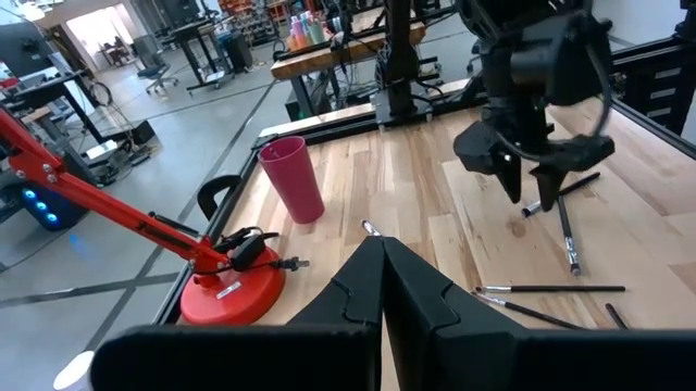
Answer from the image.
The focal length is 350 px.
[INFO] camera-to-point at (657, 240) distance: 0.39 meters
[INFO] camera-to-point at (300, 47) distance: 1.87 meters
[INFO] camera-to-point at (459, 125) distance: 0.73 meters
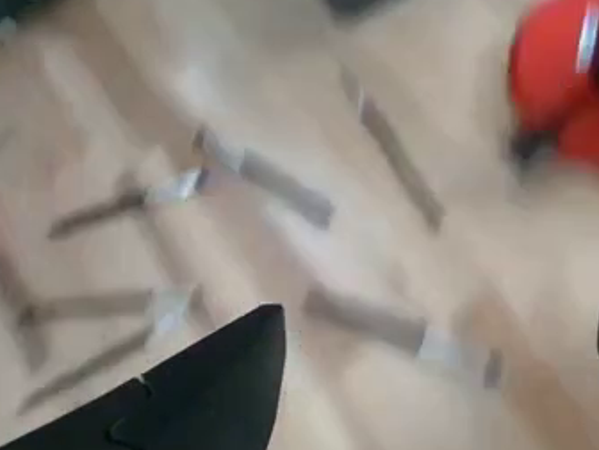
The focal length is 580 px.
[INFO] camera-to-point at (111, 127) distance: 0.49 meters
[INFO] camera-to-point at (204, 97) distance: 0.47 meters
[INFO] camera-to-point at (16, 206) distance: 0.50 meters
